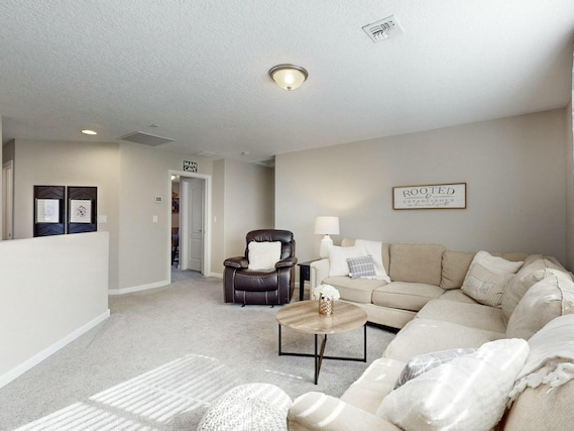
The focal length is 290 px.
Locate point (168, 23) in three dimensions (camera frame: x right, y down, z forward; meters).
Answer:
(-0.73, -1.19, 1.83)

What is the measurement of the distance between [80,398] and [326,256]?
9.91 ft

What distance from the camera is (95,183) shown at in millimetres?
4851

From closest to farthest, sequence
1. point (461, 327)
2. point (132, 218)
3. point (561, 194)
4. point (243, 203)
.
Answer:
point (461, 327) < point (561, 194) < point (132, 218) < point (243, 203)

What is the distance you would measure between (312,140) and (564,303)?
3707 millimetres

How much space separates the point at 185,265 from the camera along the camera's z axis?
686cm

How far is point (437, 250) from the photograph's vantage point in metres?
3.50

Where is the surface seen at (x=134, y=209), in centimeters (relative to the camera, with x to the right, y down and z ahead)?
(-257, -10, 500)

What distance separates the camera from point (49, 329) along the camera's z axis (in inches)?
107

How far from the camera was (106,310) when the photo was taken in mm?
3694

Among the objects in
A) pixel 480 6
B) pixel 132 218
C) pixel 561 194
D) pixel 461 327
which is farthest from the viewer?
pixel 132 218

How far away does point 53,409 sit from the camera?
1.91 metres

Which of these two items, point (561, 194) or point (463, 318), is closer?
point (463, 318)

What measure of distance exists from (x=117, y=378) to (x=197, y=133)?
3097mm

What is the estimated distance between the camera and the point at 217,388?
6.92ft

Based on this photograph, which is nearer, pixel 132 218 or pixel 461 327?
pixel 461 327

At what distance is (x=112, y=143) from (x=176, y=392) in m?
4.20

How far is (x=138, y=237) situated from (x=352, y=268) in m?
3.66

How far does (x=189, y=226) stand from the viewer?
6.81 metres

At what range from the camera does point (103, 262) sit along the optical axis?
3.68 m

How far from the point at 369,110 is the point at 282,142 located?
5.77 ft

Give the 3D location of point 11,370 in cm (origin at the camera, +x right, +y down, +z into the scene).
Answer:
(-210, 119, 229)

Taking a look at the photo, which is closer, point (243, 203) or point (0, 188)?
point (0, 188)
